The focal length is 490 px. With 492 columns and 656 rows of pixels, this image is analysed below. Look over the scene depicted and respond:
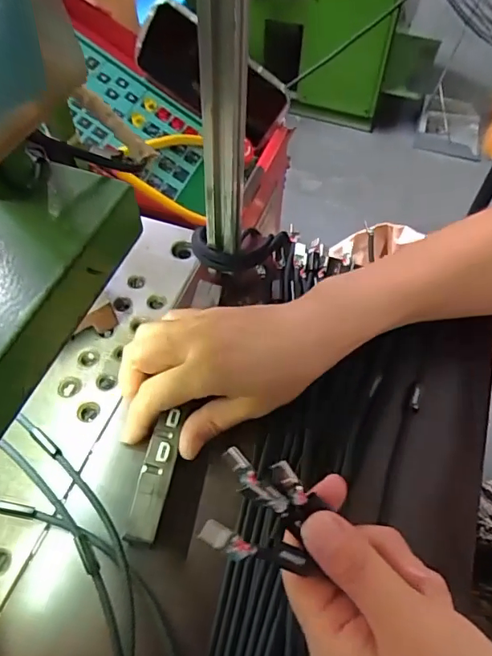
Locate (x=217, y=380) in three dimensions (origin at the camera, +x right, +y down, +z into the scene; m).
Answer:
(-0.016, 0.030, 0.281)

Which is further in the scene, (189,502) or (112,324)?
(112,324)

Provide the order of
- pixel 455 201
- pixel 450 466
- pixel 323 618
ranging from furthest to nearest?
pixel 455 201 > pixel 450 466 > pixel 323 618

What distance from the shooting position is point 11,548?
27.2 cm

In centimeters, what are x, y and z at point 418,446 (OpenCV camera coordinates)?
(11.1, 7.6, 31.9)

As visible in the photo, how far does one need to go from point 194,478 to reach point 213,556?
4.4 cm

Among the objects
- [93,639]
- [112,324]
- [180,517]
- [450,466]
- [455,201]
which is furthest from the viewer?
[455,201]

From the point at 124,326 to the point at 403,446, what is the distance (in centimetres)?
21.0

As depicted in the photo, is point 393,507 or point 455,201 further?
point 455,201

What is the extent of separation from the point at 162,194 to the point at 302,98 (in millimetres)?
1790

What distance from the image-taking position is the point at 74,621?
25.3 cm

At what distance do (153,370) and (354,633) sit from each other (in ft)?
0.555

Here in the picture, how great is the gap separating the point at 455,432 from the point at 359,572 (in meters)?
0.161

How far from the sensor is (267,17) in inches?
77.71

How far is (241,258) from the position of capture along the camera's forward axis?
1.206ft

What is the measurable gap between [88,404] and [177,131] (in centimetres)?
34.7

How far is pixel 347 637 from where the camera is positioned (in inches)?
7.39

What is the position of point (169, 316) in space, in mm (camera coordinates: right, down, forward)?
(-51, -7, 327)

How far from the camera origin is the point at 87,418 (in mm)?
321

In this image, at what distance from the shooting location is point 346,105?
6.277ft

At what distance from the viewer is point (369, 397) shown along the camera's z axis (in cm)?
32.0

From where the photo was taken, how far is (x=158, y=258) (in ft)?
1.308

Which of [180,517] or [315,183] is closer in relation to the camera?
[180,517]
